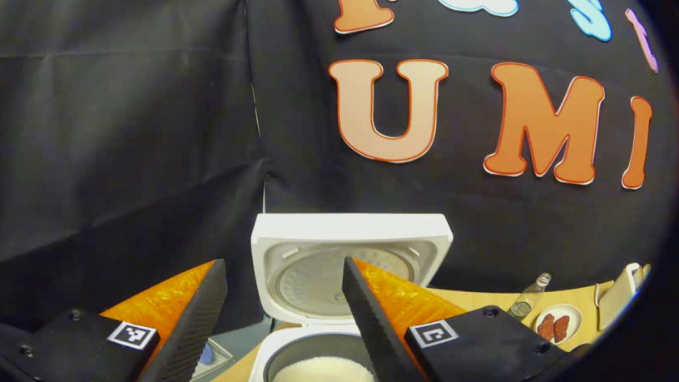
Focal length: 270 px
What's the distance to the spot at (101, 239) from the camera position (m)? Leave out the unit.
0.379
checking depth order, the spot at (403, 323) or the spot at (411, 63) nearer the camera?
spot at (403, 323)
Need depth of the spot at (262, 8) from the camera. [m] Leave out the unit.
0.702
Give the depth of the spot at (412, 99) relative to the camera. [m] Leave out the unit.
0.643
